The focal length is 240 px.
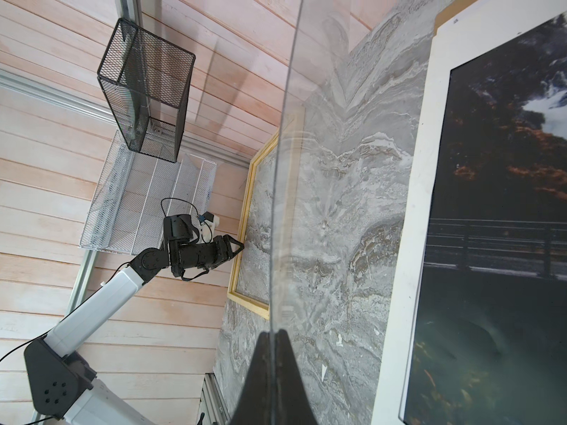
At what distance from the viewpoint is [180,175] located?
727 mm

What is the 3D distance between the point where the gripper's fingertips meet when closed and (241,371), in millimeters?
542

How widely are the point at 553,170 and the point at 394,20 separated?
0.290 metres

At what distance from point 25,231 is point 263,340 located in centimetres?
93.5

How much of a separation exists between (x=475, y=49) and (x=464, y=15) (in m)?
0.047

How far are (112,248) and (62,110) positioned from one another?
0.445 meters

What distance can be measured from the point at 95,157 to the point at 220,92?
0.486 m

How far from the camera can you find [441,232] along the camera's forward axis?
0.216 m

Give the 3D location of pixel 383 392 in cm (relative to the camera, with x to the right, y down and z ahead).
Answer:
(9.2, 15.7, 22.9)

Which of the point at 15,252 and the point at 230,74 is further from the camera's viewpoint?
the point at 15,252

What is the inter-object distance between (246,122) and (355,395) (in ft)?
2.133

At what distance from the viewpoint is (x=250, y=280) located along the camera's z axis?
0.635 metres

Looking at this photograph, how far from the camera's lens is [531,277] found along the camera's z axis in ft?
0.530

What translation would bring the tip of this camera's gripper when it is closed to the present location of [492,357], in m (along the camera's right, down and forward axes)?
(0.146, 0.042, 0.074)

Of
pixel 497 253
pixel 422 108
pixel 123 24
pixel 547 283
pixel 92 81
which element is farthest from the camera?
pixel 92 81

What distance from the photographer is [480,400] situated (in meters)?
0.169

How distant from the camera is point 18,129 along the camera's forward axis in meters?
0.659

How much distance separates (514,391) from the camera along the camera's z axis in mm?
157

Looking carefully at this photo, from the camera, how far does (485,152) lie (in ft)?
0.654

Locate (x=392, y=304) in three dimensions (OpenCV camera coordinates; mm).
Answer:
(106, 84, 240)

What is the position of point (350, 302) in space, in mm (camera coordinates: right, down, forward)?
(81, 104, 298)

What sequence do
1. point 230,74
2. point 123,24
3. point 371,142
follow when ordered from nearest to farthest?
point 371,142 < point 123,24 < point 230,74

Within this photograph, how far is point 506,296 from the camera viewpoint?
170 mm

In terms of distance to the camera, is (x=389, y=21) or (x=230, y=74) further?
(x=230, y=74)

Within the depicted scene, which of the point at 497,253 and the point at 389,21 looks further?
the point at 389,21

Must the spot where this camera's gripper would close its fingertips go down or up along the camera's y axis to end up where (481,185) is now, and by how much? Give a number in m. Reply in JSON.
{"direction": "up", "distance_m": 0.070}

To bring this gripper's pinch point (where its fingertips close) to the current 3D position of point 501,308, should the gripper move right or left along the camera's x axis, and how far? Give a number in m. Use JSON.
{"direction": "right", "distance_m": 0.153}
